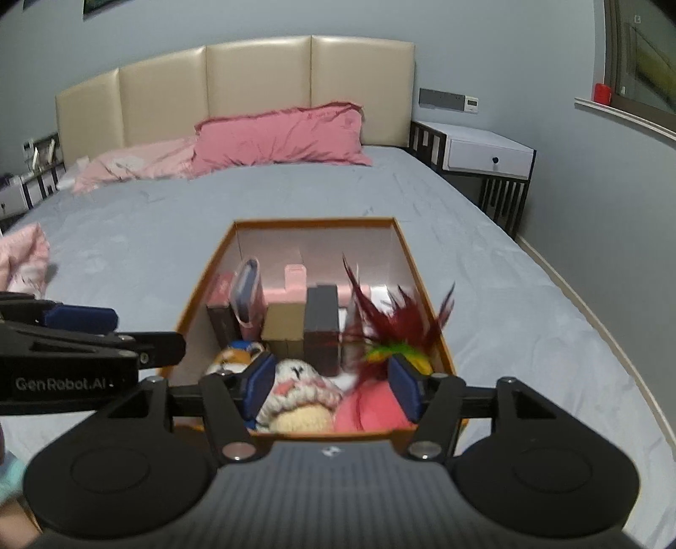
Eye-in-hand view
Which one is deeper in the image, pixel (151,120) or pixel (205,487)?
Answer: Pixel (151,120)
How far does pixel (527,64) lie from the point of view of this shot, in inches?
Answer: ~34.4 inches
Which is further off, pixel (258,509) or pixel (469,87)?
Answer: Pixel (469,87)
